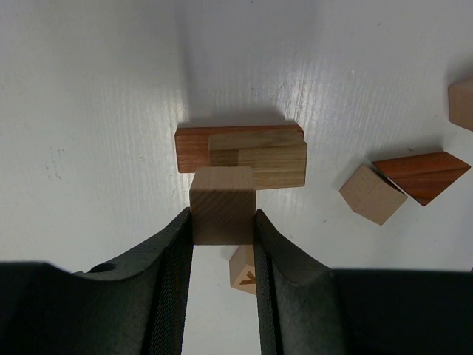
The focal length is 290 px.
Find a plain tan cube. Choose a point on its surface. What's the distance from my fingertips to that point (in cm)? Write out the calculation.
Where the fingertips would meet: at (223, 213), depth ≈ 14.9 cm
Plain tan cube: at (222, 214), depth ≈ 13.7 cm
Ahead = object depth - fingertip depth = 13.7 - 14.9 = -1.2 cm
Right of the fingertips ≈ 0.0 cm
Down from the fingertips ≈ -0.1 cm
Straight-line distance = sqrt(ahead^2 + right^2 + down^2) = sqrt((-1.2)^2 + 0.0^2 + (-0.1)^2) = 1.2 cm
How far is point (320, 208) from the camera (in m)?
0.248
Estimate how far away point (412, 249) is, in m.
0.279
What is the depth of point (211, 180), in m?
0.142
